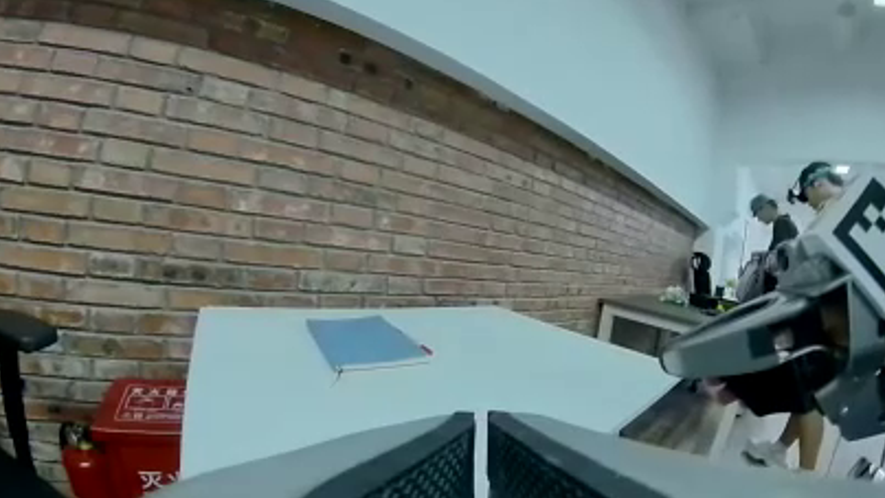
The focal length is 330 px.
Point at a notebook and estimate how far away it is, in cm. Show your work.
Location: (372, 345)
Edges: (316, 347), (413, 340)
Apparent size = √((413 − 316)² + (347 − 340)²) = 97 px
Actual size ≈ 16.1 cm
Distance = focal length × actual size ÷ apparent size = 330 × 16.1 ÷ 97 = 54.8 cm
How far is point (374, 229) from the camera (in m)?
0.888
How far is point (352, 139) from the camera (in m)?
0.822
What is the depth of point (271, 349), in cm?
42.6
